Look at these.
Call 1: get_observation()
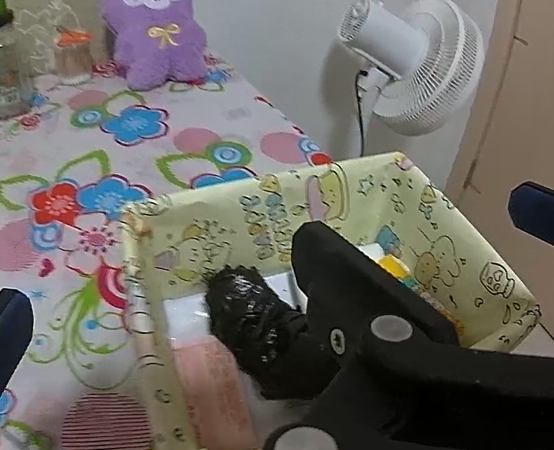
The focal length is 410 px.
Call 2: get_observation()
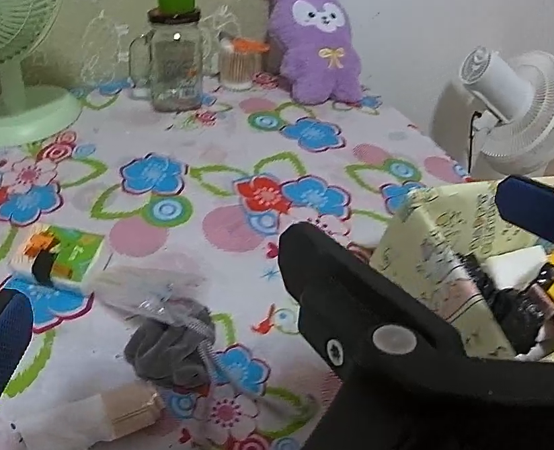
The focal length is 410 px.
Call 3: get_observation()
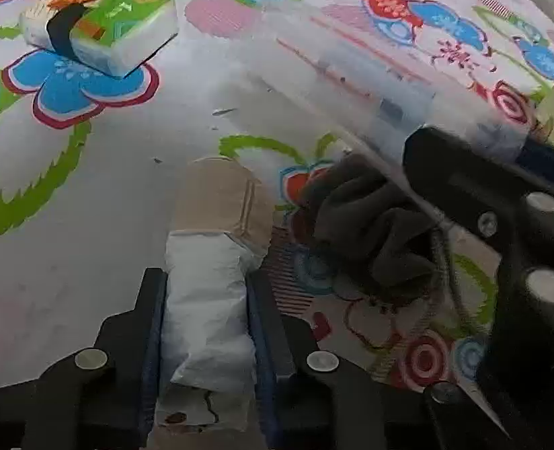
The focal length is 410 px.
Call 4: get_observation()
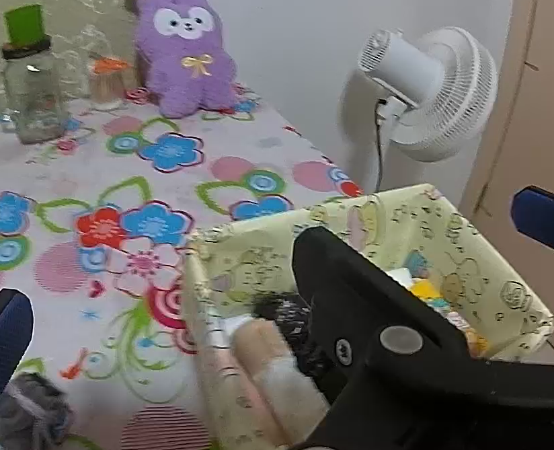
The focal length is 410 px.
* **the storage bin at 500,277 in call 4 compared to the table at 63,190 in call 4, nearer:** the storage bin
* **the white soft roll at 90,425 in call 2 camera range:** 21.0 centimeters
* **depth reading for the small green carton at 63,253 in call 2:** 29.6 centimeters
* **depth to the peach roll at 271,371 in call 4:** 24.7 centimeters
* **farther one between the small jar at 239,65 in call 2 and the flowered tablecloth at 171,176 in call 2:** the small jar
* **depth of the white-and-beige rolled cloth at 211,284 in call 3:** 11.0 centimeters
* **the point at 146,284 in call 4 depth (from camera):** 33.9 centimeters
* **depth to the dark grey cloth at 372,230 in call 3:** 12.9 centimeters
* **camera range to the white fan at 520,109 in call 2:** 73.6 centimeters
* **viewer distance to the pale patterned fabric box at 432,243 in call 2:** 24.4 centimeters
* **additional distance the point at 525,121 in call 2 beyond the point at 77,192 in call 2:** 33.7 centimeters
